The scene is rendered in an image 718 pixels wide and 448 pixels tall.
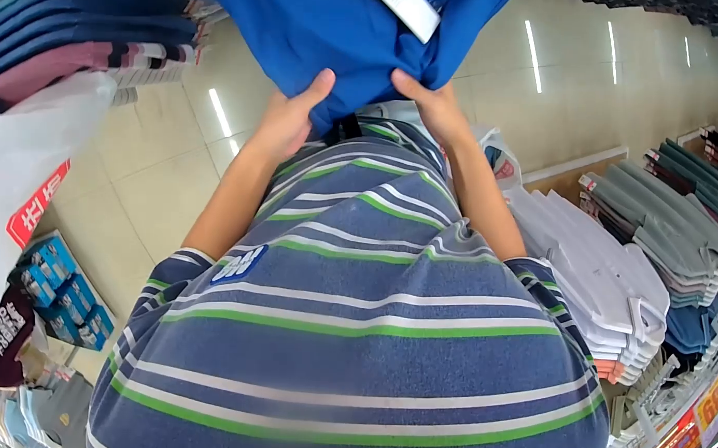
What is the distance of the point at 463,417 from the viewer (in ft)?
0.51

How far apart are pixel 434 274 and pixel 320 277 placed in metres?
0.09

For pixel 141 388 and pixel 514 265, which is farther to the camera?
pixel 514 265

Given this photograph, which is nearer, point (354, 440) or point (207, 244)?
point (354, 440)

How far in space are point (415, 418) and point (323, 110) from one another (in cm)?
34.1

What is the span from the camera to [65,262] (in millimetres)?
1342

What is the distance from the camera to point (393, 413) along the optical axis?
158mm

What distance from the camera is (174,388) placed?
15.7cm

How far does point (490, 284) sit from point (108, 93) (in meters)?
0.55

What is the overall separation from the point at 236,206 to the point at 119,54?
260 millimetres

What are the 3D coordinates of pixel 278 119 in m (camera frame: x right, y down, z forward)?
(-0.089, -0.118, 0.337)

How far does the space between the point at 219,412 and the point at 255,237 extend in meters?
0.18

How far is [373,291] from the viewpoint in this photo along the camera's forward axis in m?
0.23

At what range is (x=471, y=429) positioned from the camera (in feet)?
0.49

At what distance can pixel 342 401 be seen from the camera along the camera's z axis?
0.16 metres

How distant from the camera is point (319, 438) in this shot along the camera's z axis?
14.3 centimetres

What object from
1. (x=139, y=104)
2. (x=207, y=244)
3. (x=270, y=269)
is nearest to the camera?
(x=270, y=269)

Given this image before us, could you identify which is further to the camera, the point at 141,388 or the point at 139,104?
the point at 139,104

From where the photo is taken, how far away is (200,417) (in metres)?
0.14

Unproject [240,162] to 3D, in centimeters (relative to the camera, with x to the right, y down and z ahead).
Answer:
(-13.8, -7.3, 35.3)

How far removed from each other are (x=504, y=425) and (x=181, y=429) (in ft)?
0.64

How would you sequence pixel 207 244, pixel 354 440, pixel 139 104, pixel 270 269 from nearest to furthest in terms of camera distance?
pixel 354 440 < pixel 270 269 < pixel 207 244 < pixel 139 104

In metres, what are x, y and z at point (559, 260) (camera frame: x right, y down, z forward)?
(0.544, 0.098, 0.726)
